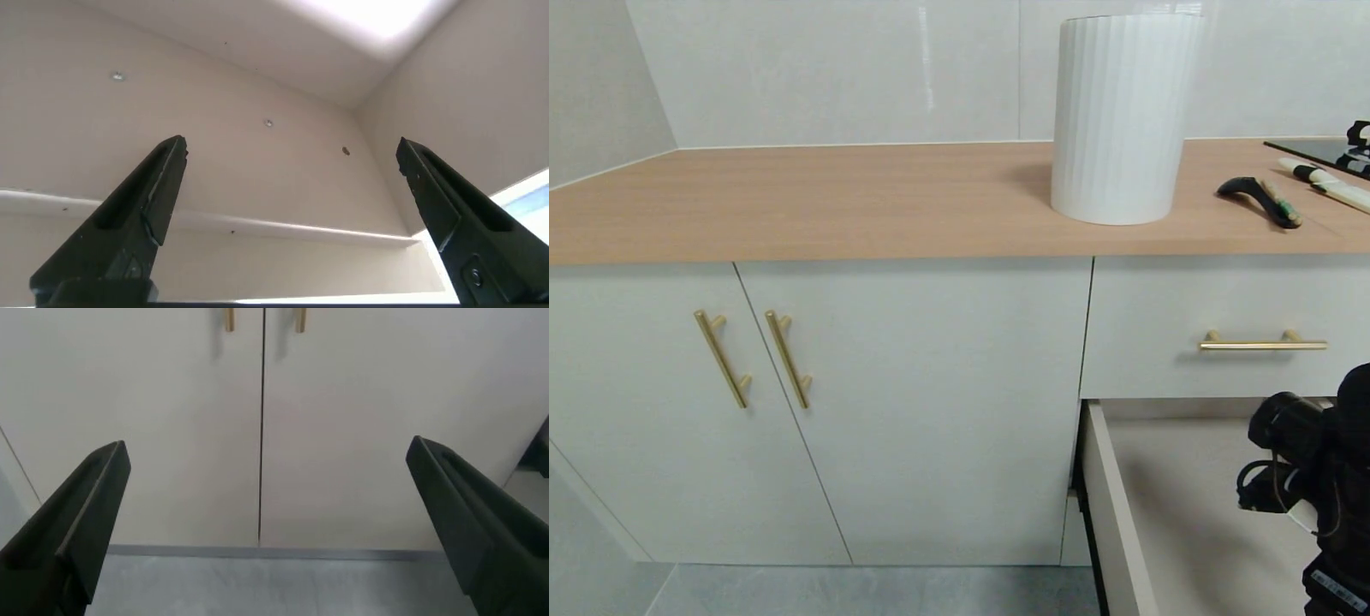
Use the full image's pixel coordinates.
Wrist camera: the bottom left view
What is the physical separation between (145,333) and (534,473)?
0.623 m

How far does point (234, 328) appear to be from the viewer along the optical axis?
1.443 ft

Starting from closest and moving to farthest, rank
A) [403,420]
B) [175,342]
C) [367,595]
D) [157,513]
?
1. [175,342]
2. [403,420]
3. [157,513]
4. [367,595]

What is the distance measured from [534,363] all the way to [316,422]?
28.2 cm

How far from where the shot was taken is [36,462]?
56.0 cm

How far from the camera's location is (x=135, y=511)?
0.653 meters

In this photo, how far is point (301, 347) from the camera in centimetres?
46.5

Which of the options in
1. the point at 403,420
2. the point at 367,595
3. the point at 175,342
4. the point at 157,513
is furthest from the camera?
the point at 367,595

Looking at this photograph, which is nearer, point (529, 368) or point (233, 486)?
point (529, 368)

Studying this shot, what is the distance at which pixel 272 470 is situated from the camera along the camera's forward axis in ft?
1.985

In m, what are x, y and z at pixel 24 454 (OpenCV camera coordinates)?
(-0.387, -0.012, 0.547)

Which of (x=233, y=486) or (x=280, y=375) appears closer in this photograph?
(x=280, y=375)

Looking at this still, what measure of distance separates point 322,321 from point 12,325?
0.363 metres

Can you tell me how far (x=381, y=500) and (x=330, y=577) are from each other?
249mm

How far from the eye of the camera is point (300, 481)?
0.626 m

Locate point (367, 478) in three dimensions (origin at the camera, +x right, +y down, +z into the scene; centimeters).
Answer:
(15.0, 2.7, 63.1)

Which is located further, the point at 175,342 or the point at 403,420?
the point at 403,420

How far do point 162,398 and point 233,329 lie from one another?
14.6 centimetres

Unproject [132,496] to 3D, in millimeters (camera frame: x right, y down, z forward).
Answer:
(-244, 58, 625)

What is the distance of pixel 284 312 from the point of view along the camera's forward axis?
16.98 inches

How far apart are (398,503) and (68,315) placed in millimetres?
578

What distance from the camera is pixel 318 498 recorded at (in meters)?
0.658

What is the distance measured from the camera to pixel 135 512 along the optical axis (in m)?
0.653
